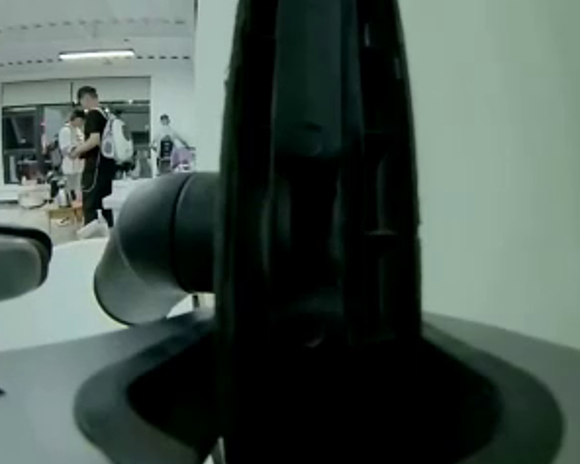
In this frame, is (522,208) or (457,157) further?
(457,157)

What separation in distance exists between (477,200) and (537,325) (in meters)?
0.101

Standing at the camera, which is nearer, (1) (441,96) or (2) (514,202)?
(2) (514,202)

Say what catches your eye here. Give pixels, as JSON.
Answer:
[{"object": "black floor nozzle", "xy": [314, 143]}]

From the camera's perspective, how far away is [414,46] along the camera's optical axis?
0.735 ft

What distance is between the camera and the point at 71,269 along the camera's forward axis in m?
1.046

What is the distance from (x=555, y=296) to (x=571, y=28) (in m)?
0.163

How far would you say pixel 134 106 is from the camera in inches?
196.95

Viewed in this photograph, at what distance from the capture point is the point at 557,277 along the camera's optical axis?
0.478 feet

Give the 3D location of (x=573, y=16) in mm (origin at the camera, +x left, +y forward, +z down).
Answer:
(-156, 90, -108)

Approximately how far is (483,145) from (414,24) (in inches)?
5.43

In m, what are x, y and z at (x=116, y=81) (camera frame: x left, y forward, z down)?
(3.360, 4.700, -2.658)

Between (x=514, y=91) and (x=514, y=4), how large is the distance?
0.194ft

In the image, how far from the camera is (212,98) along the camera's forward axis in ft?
1.797

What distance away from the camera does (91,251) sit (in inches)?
44.20

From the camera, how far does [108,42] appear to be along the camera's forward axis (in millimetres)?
3512

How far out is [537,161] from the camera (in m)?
0.143
